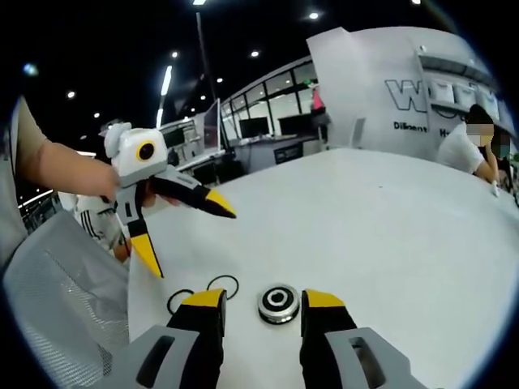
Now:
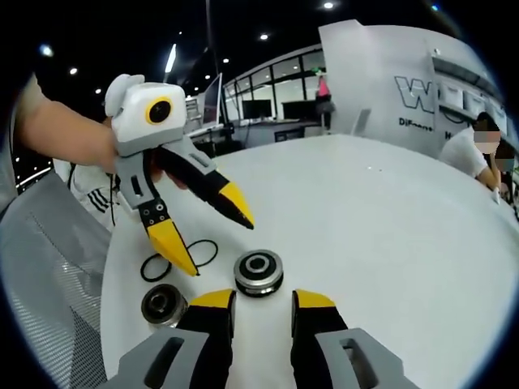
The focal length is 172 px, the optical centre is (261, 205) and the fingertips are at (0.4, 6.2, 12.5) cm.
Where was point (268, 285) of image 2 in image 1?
[288, 314]
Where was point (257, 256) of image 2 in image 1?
[277, 291]
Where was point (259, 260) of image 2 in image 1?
[279, 295]
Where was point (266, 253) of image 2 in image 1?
[283, 287]
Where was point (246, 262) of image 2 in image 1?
[268, 297]
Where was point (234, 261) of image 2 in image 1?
[255, 293]
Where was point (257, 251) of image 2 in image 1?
[276, 285]
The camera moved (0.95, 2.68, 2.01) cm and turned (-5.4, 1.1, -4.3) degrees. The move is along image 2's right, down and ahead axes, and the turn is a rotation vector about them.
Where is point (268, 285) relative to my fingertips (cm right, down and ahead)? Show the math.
In image 1: (288, 314)
Lens distortion: too large to triangulate
Estimated depth ≈ 12.6 cm
Right of the camera ≈ 0.6 cm
Down from the camera ≈ 6.3 cm
Offset = (right, down, depth) - fingertips = (0.6, 6.3, 12.6) - (0.4, 6.2, 12.5) = (0.2, 0.1, 0.1) cm
Is that point where the fingertips would close? yes
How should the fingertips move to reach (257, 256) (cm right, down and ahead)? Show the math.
In image 1: (277, 291)
Lens distortion: too large to triangulate
Estimated depth ≈ 14.7 cm
Right of the camera ≈ -0.4 cm
Down from the camera ≈ 4.5 cm
Offset = (right, down, depth) - fingertips = (-0.4, 4.5, 14.7) - (0.4, 6.2, 12.5) = (-0.8, -1.7, 2.2) cm
Is that point where the fingertips would close? no
